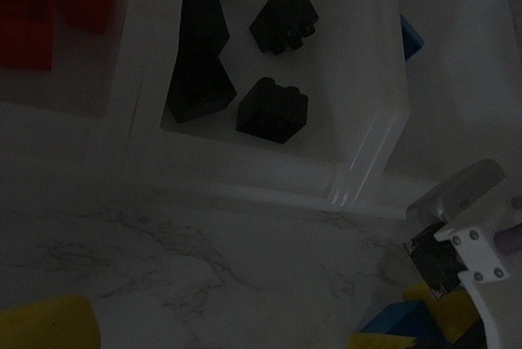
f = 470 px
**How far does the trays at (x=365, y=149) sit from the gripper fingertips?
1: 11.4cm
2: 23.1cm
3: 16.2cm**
3

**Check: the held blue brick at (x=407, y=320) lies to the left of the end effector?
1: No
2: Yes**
1

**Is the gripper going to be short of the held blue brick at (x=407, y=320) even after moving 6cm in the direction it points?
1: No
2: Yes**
2

